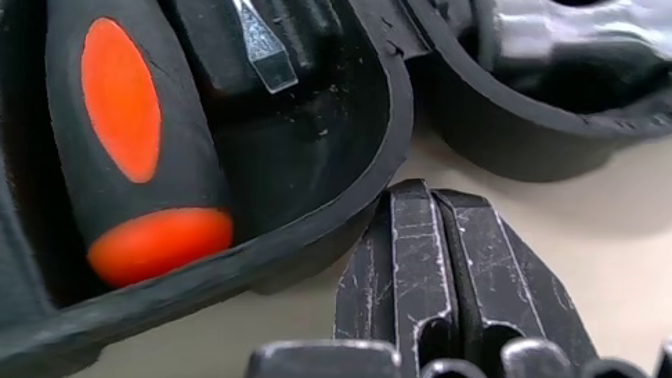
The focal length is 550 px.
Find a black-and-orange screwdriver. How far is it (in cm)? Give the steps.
Pixel: (136, 146)
Edge pixels: (47, 83), (178, 45)
Size in pixels = √((178 − 47)² + (83 − 45)²) = 136 px
Physical size ≈ 2.2 cm
Depth = focal length × physical size ÷ size in pixels = 550 × 2.2 ÷ 136 = 8.9 cm
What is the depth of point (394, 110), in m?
0.092
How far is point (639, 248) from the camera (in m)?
0.118
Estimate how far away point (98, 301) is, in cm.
7.0
